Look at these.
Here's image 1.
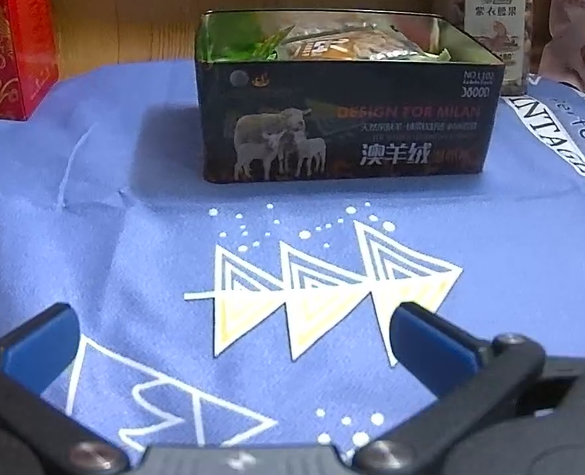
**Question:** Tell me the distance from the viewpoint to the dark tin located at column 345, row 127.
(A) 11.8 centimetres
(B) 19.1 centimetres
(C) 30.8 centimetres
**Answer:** (C)

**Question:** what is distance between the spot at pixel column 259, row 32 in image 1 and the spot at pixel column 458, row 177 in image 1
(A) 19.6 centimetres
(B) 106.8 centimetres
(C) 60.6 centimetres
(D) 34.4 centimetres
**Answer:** (A)

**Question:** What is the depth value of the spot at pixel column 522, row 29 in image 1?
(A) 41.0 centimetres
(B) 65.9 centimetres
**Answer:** (A)

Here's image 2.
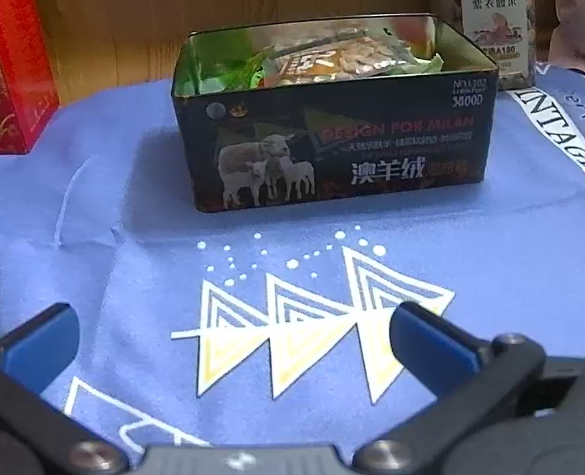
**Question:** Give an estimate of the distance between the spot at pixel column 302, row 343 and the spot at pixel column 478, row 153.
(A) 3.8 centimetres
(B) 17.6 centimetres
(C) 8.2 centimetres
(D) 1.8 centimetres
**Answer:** (B)

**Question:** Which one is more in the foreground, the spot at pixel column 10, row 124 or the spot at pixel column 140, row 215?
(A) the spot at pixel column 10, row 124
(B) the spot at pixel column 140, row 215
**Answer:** (B)

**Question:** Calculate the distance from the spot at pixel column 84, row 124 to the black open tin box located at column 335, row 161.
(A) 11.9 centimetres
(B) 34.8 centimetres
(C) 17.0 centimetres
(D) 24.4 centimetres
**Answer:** (D)

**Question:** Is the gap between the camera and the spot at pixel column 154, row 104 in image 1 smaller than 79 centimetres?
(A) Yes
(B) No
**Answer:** (A)

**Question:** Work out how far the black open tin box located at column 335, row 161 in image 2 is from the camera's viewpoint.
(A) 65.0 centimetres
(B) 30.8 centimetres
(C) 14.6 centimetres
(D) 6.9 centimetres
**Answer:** (B)

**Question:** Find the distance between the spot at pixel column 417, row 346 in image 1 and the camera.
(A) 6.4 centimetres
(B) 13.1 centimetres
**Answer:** (B)

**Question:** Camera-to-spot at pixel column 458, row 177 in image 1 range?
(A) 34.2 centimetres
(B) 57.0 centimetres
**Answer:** (A)

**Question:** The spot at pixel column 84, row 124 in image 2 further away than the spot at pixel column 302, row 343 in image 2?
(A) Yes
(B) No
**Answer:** (A)

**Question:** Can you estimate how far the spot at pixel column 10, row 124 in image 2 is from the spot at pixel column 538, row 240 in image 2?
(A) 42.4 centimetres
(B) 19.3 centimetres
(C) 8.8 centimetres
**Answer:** (A)

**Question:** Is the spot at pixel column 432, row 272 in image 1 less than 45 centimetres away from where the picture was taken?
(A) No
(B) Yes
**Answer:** (B)

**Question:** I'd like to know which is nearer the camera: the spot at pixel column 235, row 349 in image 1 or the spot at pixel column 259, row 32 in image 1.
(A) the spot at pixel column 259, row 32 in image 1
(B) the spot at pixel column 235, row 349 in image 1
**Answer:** (B)

